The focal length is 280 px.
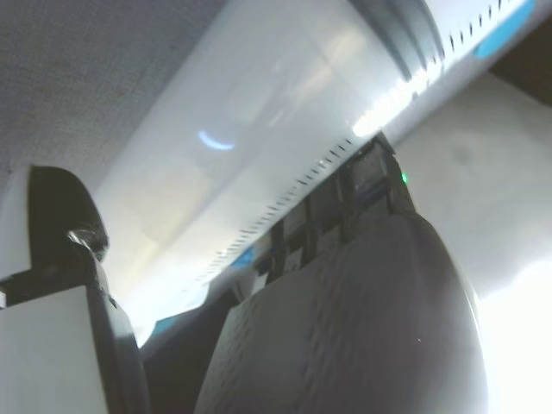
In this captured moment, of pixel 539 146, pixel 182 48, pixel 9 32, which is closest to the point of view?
pixel 9 32

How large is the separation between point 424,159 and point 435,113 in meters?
0.061

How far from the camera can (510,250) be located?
379mm

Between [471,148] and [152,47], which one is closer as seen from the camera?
[152,47]

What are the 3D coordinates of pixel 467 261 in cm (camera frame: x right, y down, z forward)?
(24.8, 6.7, 39.5)

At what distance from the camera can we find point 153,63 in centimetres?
11.0

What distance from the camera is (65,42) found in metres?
0.088

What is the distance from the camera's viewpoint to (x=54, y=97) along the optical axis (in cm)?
9.9

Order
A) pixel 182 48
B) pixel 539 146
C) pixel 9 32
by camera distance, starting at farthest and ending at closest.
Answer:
1. pixel 539 146
2. pixel 182 48
3. pixel 9 32

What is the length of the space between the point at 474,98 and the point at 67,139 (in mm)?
426

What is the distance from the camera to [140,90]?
0.381 ft

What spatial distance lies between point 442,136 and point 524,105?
0.336 feet

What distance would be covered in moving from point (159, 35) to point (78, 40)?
0.088 feet

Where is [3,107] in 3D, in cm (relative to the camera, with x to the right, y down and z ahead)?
(-9.8, -3.7, 9.2)

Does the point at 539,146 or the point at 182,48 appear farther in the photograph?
the point at 539,146

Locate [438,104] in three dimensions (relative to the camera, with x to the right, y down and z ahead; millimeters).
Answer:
(177, -133, 338)

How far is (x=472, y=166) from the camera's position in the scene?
1.223 feet

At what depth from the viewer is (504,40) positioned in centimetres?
23.7

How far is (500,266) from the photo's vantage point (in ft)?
1.267

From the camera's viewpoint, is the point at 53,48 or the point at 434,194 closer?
the point at 53,48

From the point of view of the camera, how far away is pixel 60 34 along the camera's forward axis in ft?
0.283

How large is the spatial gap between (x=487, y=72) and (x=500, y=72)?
15mm

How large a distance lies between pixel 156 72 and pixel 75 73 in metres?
0.028
